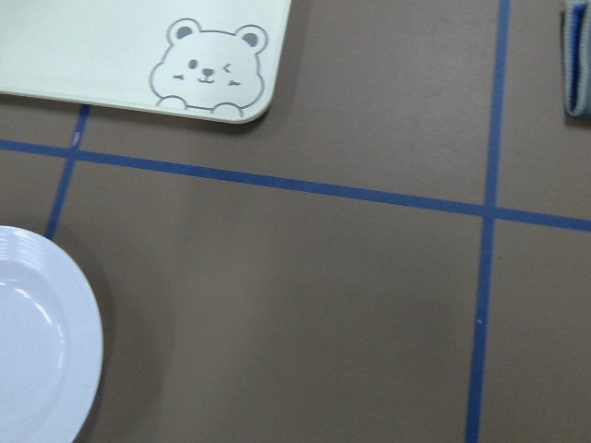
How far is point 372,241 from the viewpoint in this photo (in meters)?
0.374

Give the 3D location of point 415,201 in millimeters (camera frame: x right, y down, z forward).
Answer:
(105, -16, 377)

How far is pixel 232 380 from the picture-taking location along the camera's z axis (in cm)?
35.9

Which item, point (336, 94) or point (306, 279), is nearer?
point (306, 279)

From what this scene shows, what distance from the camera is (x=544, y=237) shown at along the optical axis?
0.360m

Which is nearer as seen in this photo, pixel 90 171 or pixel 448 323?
pixel 448 323

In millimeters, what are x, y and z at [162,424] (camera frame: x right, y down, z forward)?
(-113, 171, 357)

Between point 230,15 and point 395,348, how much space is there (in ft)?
1.180

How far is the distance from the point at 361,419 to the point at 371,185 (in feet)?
0.646

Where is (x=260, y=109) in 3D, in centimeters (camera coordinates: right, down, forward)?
(-3.4, -10.4, 40.1)

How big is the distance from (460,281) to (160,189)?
28.2 cm

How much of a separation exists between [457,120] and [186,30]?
0.284 m

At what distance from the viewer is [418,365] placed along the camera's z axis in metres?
0.347

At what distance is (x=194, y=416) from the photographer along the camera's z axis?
35.6 cm

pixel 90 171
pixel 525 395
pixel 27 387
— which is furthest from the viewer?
pixel 90 171

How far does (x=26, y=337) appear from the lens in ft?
1.231

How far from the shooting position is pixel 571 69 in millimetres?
384

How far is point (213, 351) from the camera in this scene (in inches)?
14.42

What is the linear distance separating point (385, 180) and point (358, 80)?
0.103m

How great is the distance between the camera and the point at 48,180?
1.372 feet

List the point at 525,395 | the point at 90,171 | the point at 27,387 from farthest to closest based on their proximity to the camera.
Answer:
the point at 90,171 → the point at 27,387 → the point at 525,395

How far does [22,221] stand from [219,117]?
21.5 cm
